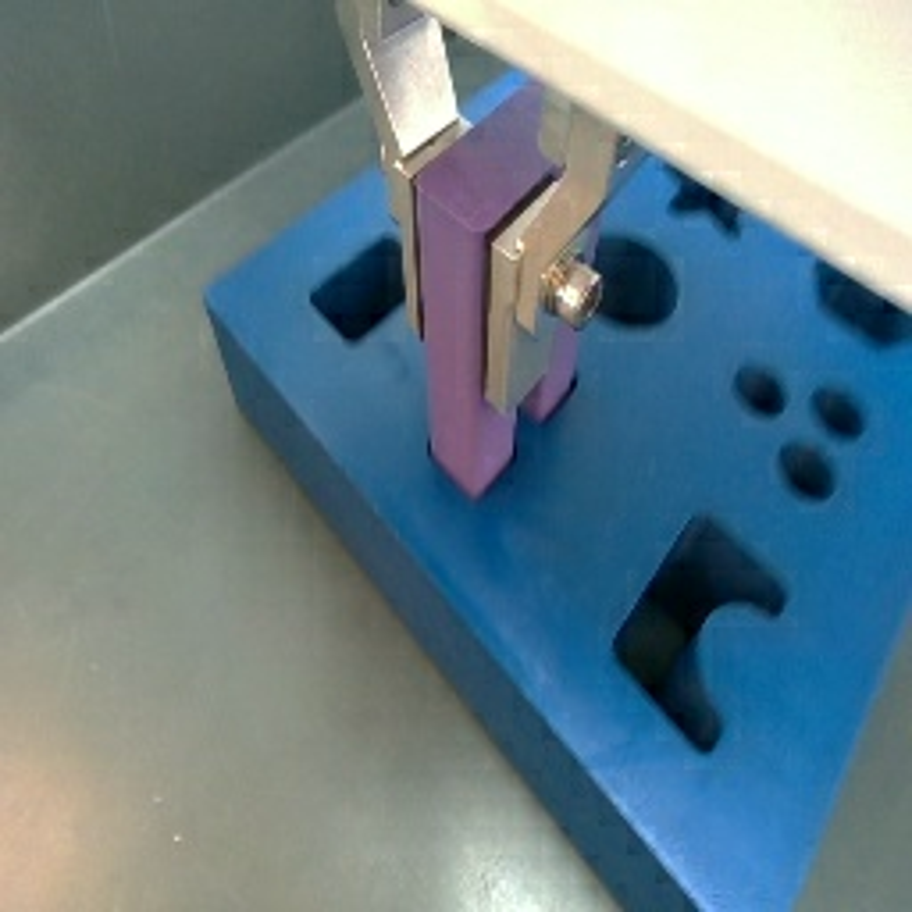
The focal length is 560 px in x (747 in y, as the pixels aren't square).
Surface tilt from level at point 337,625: 0 degrees
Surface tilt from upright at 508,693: 1 degree
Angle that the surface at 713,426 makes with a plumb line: 90 degrees
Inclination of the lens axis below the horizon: 55 degrees
